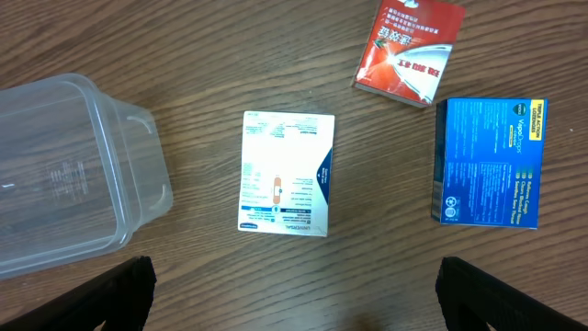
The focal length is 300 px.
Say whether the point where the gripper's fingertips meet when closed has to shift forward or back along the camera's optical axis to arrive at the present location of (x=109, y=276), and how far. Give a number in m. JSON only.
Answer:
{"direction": "back", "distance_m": 0.019}

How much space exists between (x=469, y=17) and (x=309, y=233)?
9.93 inches

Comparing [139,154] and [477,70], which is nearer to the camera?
[139,154]

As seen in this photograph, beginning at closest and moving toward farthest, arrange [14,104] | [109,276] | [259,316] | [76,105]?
[109,276]
[14,104]
[76,105]
[259,316]

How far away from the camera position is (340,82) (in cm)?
29.2

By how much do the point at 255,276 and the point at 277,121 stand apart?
16.3cm

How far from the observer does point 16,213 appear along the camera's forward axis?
1.077 feet

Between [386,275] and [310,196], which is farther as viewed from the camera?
[386,275]

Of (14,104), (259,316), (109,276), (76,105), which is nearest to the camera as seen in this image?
(109,276)

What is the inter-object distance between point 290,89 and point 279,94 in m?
0.01

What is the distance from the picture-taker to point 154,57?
30.7 cm

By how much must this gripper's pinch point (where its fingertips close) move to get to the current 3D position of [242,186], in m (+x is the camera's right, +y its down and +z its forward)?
(-0.043, -0.015, 0.171)

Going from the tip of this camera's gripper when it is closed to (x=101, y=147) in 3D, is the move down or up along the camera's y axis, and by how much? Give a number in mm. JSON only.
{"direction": "up", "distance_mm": 47}

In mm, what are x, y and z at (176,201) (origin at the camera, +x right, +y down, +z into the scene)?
(-120, 40, 313)

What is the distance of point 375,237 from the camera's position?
29.7 centimetres

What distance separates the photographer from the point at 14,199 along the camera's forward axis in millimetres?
328

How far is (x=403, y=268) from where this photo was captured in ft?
0.97

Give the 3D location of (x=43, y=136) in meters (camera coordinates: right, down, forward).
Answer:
(-0.269, -0.030, 0.321)

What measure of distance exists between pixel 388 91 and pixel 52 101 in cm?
27.7

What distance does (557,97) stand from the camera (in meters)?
0.28

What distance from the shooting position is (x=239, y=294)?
0.31m

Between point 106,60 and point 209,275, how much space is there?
0.25 meters

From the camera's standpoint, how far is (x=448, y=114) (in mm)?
260

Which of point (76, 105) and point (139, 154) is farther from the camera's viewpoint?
point (76, 105)

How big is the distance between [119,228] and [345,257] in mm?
205

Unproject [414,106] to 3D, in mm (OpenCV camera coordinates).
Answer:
(119, -56, 287)

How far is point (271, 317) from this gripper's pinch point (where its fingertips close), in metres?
0.25
